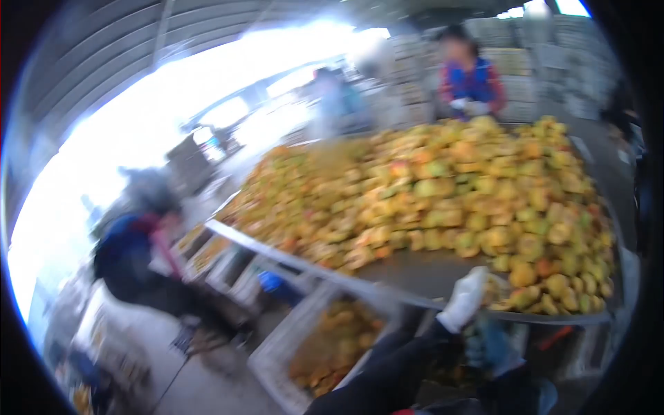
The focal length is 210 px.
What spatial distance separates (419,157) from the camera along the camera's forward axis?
2.012 ft

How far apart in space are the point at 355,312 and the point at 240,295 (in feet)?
2.355

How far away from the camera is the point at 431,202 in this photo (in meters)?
0.589

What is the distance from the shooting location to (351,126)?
5.914 ft

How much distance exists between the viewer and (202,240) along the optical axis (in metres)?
1.701

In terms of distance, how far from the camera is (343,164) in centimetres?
103.7

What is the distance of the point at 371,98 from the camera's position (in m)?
2.043

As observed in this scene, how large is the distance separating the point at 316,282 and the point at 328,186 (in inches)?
17.17

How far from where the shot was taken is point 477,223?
48.4 centimetres

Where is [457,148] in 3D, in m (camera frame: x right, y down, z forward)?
(0.399, -0.175, 0.541)

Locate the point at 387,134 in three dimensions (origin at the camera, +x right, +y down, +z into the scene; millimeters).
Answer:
(382, -454, 1259)

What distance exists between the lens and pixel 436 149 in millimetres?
587

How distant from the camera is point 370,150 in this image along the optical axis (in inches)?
44.09

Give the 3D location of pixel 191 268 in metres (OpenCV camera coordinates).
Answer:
(-1.062, 0.492, 1.367)

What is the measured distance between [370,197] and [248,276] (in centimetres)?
80.8
